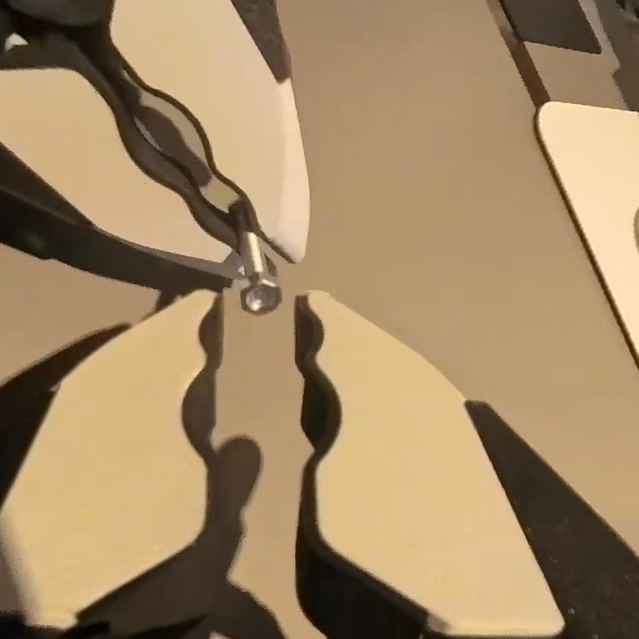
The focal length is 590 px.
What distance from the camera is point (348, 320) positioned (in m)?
0.110

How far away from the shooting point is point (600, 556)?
72 mm

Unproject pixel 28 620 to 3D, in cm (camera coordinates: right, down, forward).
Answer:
(-3.1, 3.2, 5.8)

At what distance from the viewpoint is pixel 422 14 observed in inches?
13.64

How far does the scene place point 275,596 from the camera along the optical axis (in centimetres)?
18.0

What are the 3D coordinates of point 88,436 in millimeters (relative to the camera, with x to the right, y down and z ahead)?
(-34, 17, 80)

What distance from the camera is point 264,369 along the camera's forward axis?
207 millimetres

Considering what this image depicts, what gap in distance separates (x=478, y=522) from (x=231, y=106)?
0.351 ft

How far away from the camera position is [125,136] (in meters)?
0.140

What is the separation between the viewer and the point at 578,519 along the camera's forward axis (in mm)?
76

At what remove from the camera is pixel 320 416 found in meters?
0.096

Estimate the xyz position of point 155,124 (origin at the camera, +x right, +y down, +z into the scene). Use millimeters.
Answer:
(-64, -74, 221)

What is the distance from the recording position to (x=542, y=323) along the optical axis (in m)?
0.301
